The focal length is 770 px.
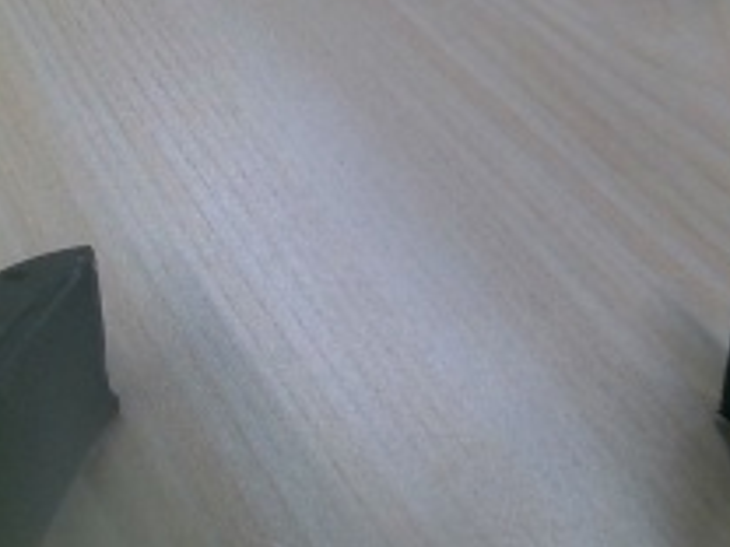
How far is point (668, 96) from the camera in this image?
0.412 feet

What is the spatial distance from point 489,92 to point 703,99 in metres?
0.035

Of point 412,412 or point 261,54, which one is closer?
point 412,412

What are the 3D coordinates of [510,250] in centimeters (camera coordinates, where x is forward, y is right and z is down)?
(11.3, 2.1, -0.3)

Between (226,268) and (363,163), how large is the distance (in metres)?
0.027

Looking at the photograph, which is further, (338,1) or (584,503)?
(338,1)

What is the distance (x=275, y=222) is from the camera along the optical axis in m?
0.116

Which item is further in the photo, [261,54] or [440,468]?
[261,54]

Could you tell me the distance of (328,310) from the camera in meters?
0.109

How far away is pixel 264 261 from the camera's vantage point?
11.3 centimetres

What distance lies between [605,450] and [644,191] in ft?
0.135

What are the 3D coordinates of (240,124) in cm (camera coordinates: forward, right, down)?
(12.3, -2.0, -2.4)

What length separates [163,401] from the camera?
0.343 feet

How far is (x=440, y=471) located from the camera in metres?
0.099

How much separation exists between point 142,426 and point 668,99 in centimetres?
9.6

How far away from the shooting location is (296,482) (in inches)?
3.92

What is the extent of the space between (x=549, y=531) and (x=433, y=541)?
0.014 metres

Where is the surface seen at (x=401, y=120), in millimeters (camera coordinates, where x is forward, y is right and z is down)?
(124, 6, -25)

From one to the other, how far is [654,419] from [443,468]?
2.8 cm

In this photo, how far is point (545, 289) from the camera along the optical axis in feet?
0.362

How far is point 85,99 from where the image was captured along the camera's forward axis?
0.415 ft
